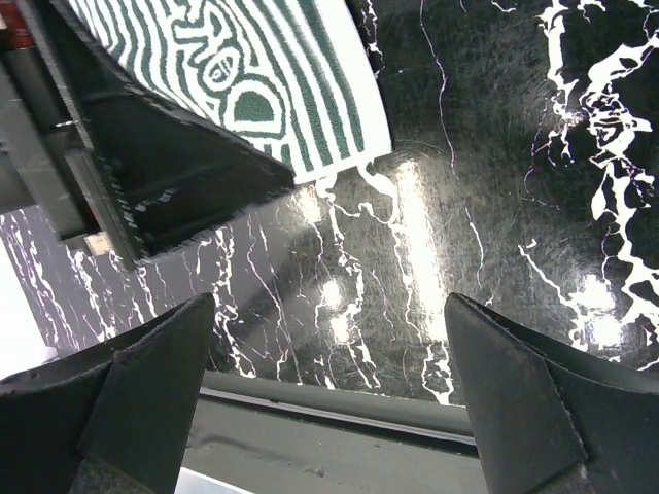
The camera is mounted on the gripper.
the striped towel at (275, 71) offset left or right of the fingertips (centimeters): 4 to the left
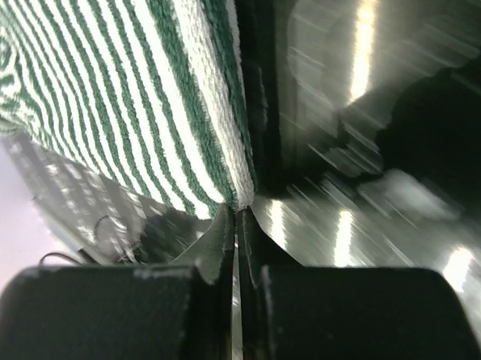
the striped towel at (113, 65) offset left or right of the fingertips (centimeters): 6 to the left
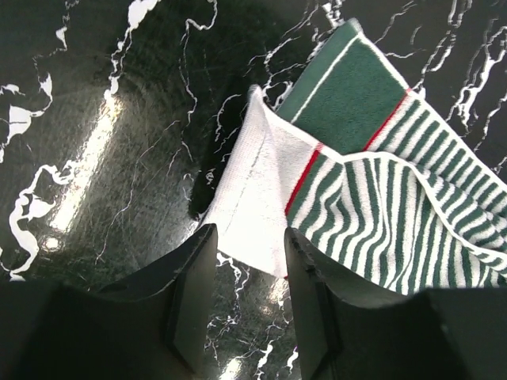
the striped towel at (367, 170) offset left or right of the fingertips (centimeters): 10 to the right
